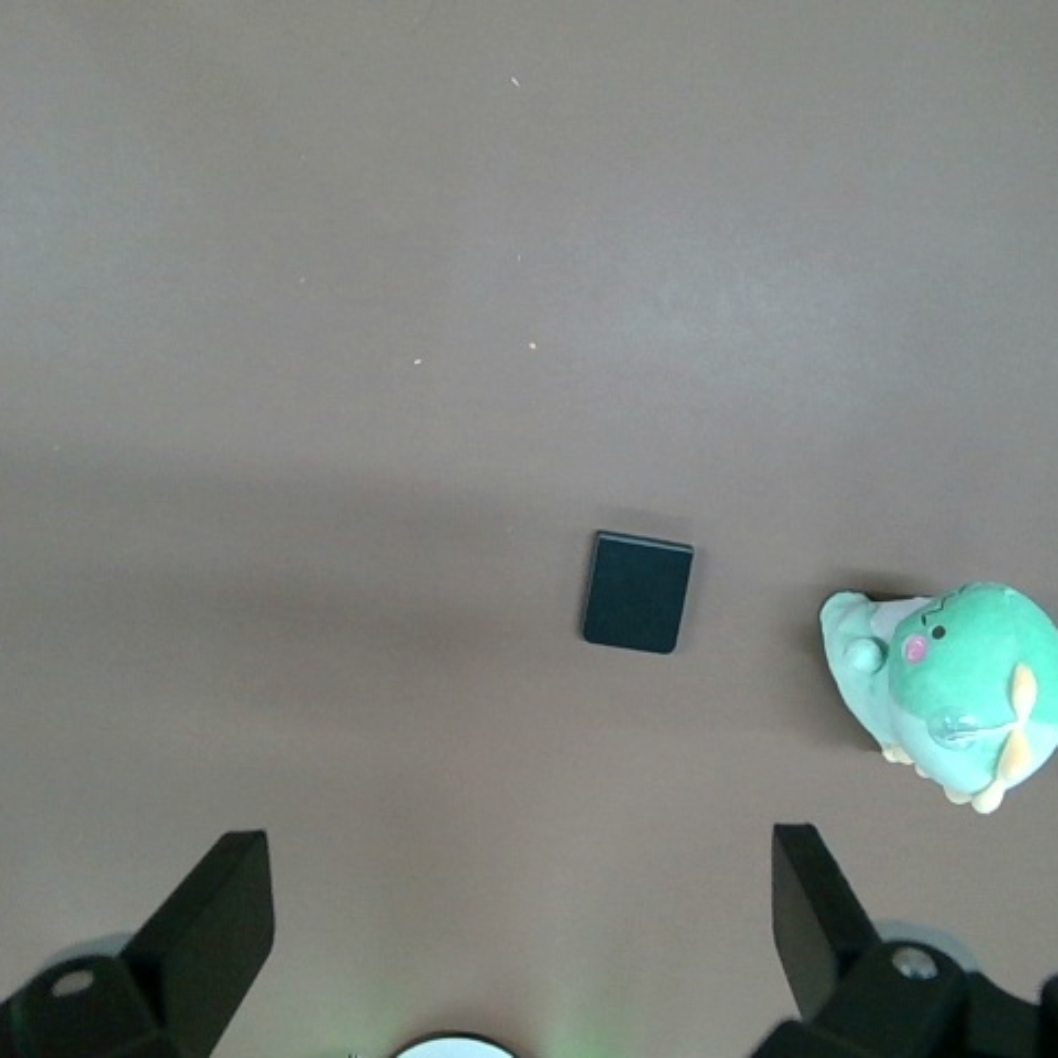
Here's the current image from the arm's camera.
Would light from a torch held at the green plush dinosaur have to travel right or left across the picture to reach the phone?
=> left
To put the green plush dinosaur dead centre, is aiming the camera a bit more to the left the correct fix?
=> no
